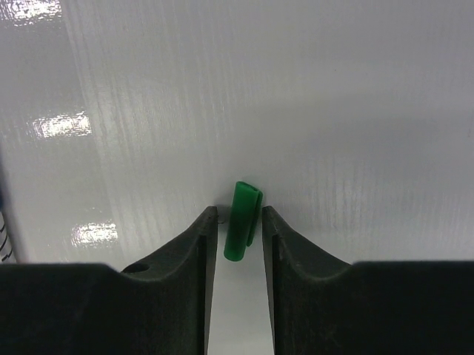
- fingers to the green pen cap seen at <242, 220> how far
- 0.6 centimeters
